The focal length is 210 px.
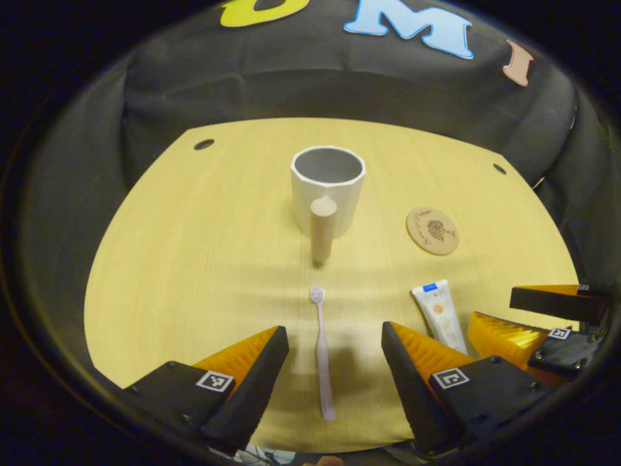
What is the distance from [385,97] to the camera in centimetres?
43.8

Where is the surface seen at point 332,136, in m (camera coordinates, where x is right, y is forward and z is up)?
(0.044, 0.403, 0.237)

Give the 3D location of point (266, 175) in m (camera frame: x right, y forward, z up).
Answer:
(-0.073, 0.318, 0.105)

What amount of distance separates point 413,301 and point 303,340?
0.131 meters

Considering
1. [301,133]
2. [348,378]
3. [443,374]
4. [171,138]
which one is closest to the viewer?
[443,374]

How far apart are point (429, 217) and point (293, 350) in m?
0.267

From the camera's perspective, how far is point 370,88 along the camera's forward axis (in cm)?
42.3

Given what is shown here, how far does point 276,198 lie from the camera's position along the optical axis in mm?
290

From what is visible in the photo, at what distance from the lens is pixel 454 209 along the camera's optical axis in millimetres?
282

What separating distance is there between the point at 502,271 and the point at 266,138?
1.724 feet

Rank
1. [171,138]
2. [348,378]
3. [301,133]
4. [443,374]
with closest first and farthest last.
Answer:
[443,374], [348,378], [301,133], [171,138]

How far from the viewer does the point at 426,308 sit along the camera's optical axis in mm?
188

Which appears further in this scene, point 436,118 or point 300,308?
point 436,118

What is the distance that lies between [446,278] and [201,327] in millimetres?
300

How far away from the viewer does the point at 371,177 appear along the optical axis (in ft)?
1.053

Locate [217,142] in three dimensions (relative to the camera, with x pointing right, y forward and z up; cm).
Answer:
(-22.0, 40.3, 23.8)

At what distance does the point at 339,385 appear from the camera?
5.92 inches

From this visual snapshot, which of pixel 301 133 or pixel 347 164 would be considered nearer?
pixel 347 164

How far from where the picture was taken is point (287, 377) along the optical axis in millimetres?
158

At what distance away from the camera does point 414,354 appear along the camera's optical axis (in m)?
0.083

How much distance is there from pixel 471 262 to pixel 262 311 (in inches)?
11.17

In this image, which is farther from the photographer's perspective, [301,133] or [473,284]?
[301,133]

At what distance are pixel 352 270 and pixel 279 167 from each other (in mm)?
226
